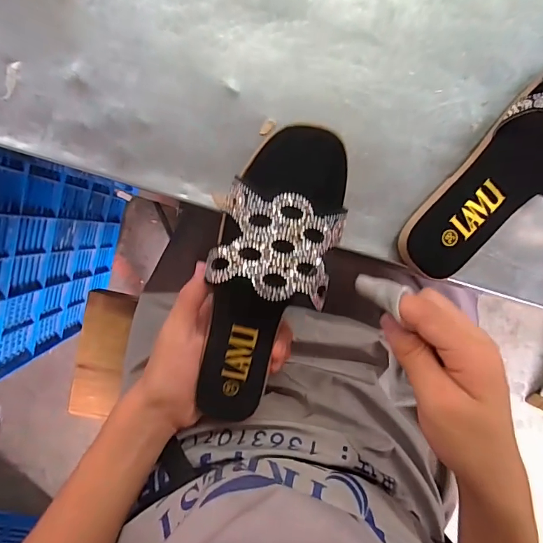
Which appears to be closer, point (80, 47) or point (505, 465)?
point (505, 465)

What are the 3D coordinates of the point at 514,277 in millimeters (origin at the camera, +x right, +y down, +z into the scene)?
(201, 5, 350)

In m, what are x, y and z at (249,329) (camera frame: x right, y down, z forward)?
(-0.017, 0.046, 0.335)

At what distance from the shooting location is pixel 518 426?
119.1cm

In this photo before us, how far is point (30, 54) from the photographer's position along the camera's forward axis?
312 mm

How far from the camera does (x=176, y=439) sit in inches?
14.85

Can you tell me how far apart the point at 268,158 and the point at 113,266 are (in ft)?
2.83

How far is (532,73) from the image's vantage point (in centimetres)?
33.2

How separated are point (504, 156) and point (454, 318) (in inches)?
5.70

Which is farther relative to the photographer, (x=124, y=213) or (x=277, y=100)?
(x=124, y=213)

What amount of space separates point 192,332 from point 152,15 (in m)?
0.24

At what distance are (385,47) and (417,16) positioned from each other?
1.25 inches

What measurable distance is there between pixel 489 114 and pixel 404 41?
9.1cm

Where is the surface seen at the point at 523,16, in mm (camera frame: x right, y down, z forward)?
(192, -194, 322)

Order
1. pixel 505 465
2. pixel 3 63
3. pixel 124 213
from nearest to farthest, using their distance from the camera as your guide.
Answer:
pixel 505 465 < pixel 3 63 < pixel 124 213

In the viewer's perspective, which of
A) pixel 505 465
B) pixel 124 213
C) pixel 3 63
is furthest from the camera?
pixel 124 213

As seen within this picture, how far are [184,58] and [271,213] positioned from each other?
0.462 feet

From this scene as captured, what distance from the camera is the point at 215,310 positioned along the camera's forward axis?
1.096ft

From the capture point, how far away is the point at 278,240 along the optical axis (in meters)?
0.28

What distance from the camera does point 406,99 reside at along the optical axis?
0.33 m

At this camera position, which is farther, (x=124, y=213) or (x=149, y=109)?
(x=124, y=213)

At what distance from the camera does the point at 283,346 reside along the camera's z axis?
0.35m

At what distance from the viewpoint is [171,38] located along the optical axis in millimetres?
314
